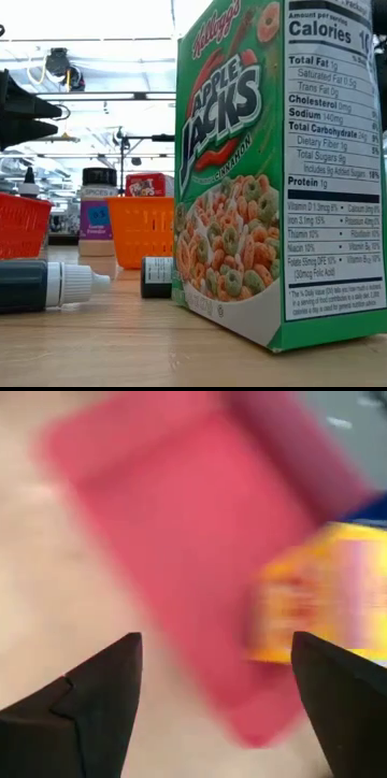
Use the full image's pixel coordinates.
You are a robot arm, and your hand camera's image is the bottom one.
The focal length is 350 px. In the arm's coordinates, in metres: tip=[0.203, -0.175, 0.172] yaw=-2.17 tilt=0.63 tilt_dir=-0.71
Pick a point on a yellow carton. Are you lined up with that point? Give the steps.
Yellow carton: pixel (342, 601)
Where the gripper would land if it went straight down: (176, 667)
Gap right in the picture ≈ 0.073 m
Gap up in the picture ≈ 0.028 m
Picture right, in the arm's axes = (cos(yaw), sin(yaw)) = (cos(-2.17), sin(-2.17)) = (-0.564, -0.826)
Picture up, in the arm's axes = (-sin(yaw), cos(yaw)) = (0.826, -0.564)
Move = gap right × picture right + gap up × picture up = 0.073 × (-0.564, -0.826) + 0.028 × (0.826, -0.564) = (-0.018, -0.076) m
Goal = tip + move = (0.203, -0.175) + (-0.018, -0.076) = (0.185, -0.251) m
Length of the move = √((-0.018)² + (-0.076)²) = 0.078 m
Lined up (within 0.02 m)? 0.078 ≥ 0.02, so no
